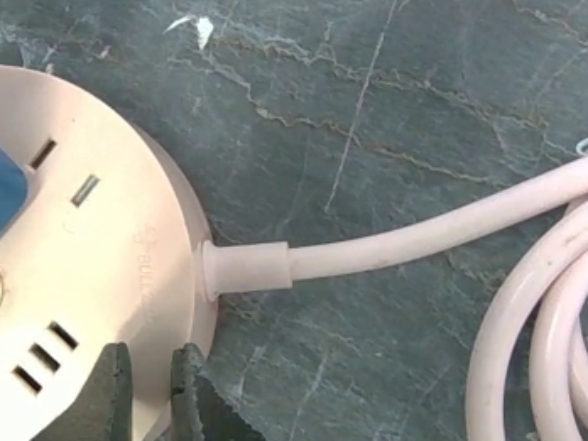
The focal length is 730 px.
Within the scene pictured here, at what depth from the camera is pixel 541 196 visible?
16.0 cm

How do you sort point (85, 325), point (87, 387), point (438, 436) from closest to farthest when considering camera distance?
point (87, 387) → point (85, 325) → point (438, 436)

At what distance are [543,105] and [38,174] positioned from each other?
11.3 cm

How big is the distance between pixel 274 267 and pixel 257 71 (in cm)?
5.3

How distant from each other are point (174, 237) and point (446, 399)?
0.072 meters

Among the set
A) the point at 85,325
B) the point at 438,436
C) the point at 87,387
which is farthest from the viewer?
the point at 438,436

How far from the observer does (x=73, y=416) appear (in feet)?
0.320

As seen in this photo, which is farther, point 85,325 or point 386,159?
point 386,159

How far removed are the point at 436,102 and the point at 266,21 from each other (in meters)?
0.046

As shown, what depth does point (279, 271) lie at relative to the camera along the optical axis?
159 millimetres

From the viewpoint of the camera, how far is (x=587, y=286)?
0.159 m

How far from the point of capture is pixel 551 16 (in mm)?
179

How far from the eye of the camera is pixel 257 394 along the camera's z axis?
174 mm

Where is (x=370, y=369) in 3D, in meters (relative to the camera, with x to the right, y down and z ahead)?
(0.017, 0.034, 0.172)

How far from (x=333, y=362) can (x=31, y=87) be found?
0.093 meters

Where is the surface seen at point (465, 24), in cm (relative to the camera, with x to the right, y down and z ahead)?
(3.8, -4.5, 18.1)

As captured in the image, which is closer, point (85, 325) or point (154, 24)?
point (85, 325)

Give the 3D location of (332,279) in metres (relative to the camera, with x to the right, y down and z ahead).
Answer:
(0.008, 0.014, 0.176)

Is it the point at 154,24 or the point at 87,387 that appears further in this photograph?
the point at 154,24

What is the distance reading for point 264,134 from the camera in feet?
0.597

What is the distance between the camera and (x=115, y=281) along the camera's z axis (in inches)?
5.80

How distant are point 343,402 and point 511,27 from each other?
0.094m

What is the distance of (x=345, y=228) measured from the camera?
17.7cm
